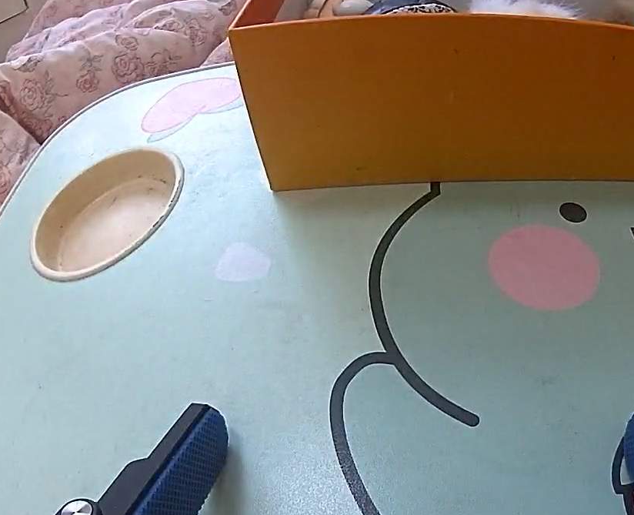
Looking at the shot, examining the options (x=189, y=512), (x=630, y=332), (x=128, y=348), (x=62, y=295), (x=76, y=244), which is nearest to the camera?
(x=189, y=512)

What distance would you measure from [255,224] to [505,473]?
115mm

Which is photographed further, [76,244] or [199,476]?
[76,244]

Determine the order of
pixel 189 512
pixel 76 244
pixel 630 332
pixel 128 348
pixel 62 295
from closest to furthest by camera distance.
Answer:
pixel 189 512 → pixel 630 332 → pixel 128 348 → pixel 62 295 → pixel 76 244

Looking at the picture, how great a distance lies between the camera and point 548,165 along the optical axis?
153 mm

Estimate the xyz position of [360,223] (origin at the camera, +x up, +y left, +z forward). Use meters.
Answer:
(0.011, -0.015, 0.159)

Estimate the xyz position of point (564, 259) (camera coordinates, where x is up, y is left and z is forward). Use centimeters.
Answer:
(0.0, -7.7, 13.5)

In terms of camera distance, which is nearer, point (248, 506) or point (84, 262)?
point (248, 506)

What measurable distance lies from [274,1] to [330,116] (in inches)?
2.53

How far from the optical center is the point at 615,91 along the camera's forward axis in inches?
4.79

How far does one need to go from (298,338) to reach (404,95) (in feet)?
0.26

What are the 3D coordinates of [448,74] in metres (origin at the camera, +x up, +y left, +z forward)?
(0.054, -0.037, 0.128)

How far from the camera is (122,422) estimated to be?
125 millimetres

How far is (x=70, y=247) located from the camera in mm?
186

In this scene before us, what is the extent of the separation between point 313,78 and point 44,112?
419mm

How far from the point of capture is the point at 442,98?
13.6cm

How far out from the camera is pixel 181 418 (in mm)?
103

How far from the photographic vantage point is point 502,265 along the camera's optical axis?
0.450 ft

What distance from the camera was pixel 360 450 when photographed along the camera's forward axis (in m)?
0.11

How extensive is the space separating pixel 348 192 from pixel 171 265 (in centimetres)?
6.8

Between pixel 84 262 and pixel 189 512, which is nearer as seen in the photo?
pixel 189 512

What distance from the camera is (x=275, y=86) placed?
0.456 ft

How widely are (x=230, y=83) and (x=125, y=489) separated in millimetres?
219
